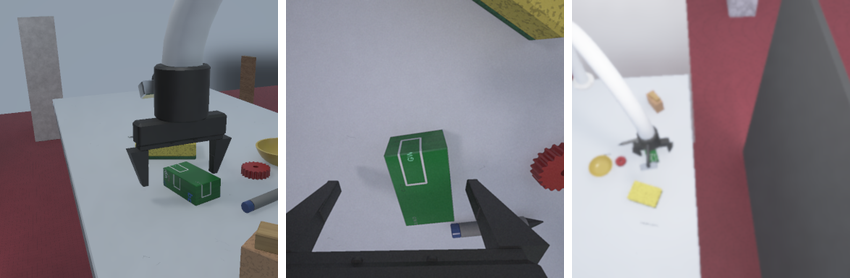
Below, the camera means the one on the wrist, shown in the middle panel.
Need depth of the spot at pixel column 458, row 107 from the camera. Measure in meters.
0.125 m
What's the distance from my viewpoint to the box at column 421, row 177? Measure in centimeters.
11.8 cm
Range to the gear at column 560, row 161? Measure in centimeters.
13.5 cm
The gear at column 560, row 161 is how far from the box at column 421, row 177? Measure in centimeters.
11.2 cm
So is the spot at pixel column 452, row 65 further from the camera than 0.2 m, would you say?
no
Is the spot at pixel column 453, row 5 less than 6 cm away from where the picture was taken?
no
